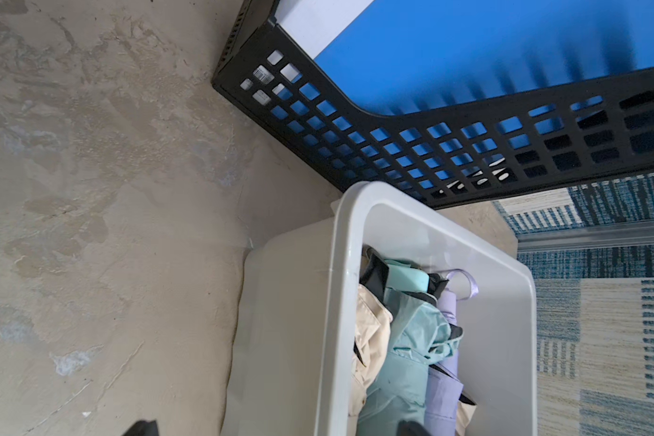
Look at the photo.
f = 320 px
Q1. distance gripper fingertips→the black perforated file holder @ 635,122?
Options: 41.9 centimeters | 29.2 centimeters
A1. 29.2 centimeters

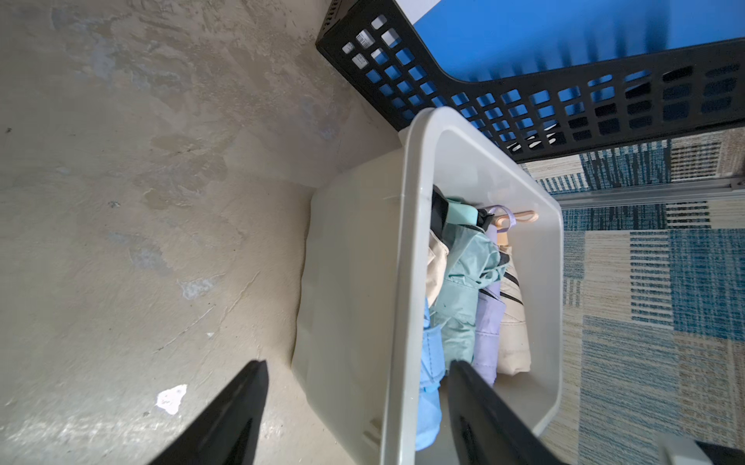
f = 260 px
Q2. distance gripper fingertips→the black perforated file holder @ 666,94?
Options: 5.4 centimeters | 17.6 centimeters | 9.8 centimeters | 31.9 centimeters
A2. 31.9 centimeters

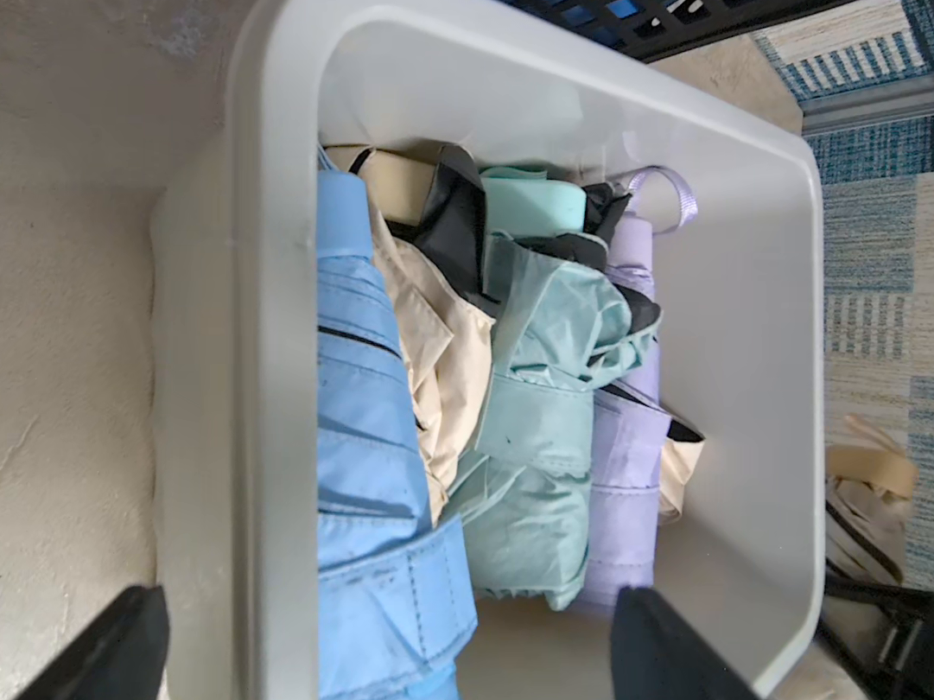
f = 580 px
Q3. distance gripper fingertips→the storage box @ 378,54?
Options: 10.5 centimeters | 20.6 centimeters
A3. 10.5 centimeters

